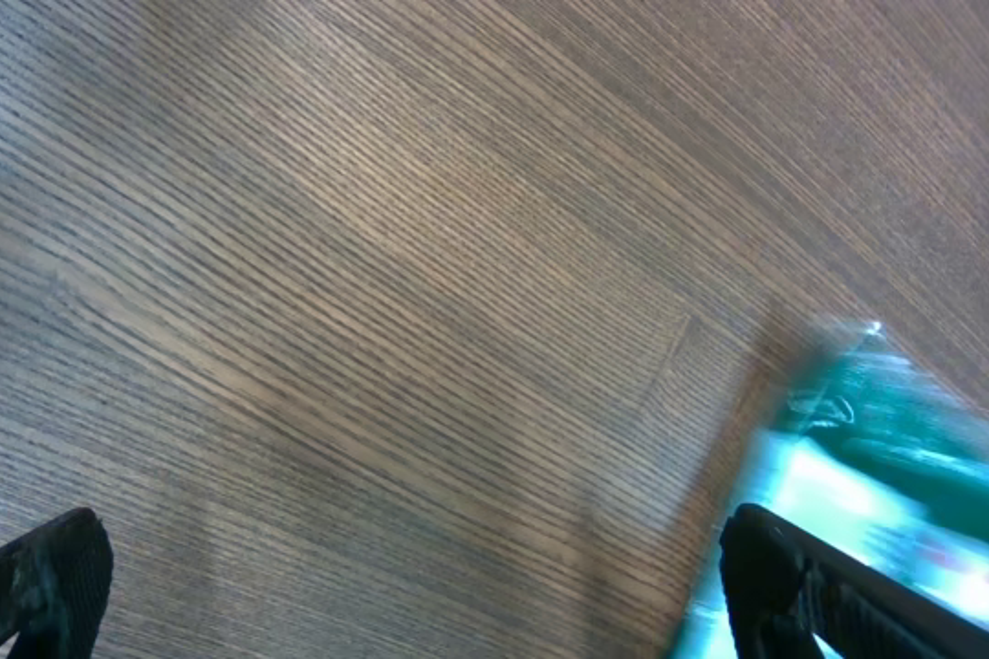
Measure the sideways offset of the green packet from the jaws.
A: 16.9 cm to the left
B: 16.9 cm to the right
B

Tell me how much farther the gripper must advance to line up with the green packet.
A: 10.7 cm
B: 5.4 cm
A

